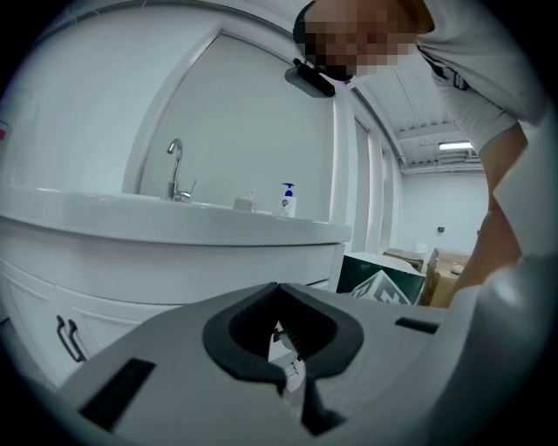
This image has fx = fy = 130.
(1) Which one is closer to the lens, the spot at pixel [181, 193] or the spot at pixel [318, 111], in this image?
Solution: The spot at pixel [181, 193] is nearer the lens.
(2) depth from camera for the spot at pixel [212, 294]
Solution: Looks like 0.18 meters.
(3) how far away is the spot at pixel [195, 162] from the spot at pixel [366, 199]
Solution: Around 2.27 meters.
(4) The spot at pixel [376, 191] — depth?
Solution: Close to 1.86 meters.
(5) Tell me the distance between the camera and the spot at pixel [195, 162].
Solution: The depth is 0.68 meters.
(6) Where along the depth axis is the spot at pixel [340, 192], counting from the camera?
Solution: Its depth is about 1.33 meters.
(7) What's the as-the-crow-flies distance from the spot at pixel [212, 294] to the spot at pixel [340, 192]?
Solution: approx 1.46 meters
